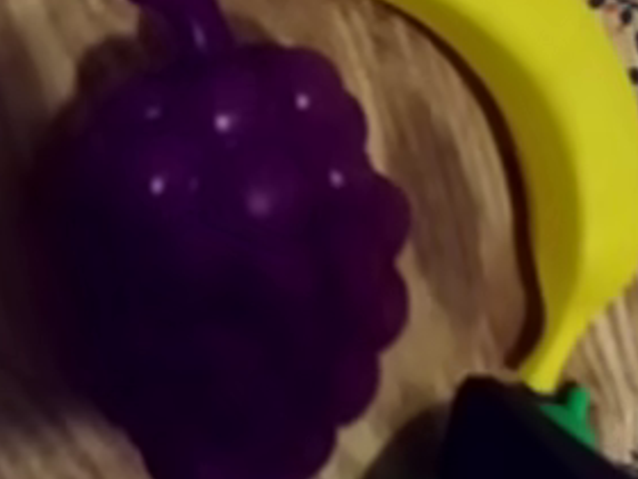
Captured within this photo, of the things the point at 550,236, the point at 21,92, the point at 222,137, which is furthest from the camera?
the point at 550,236

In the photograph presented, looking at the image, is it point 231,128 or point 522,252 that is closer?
point 231,128

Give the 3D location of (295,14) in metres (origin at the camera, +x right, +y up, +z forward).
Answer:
(-0.005, 0.053, 0.205)

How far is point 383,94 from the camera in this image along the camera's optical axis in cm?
21.7

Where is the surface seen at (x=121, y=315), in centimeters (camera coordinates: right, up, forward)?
(-3.7, -1.4, 16.3)

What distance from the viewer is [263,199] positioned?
0.158m

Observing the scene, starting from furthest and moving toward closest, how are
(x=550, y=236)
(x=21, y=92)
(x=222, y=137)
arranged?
(x=550, y=236)
(x=21, y=92)
(x=222, y=137)

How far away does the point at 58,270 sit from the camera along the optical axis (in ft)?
0.600

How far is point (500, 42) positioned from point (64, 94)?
3.82 inches

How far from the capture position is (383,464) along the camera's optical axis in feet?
0.748

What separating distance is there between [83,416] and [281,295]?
61 millimetres

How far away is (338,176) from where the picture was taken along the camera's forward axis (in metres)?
0.164

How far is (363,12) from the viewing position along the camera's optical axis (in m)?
0.213

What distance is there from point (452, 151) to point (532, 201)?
2.5cm

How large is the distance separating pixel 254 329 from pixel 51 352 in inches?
2.05

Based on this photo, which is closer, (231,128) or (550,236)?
(231,128)

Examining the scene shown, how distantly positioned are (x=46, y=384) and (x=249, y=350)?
0.052 meters

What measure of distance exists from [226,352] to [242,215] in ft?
0.085

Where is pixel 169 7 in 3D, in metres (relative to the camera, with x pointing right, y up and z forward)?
(-0.028, 0.044, 0.162)

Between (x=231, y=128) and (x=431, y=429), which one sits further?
(x=431, y=429)

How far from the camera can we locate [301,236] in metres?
0.162

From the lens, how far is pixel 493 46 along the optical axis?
0.647 ft

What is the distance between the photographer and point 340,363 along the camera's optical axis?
0.562 feet
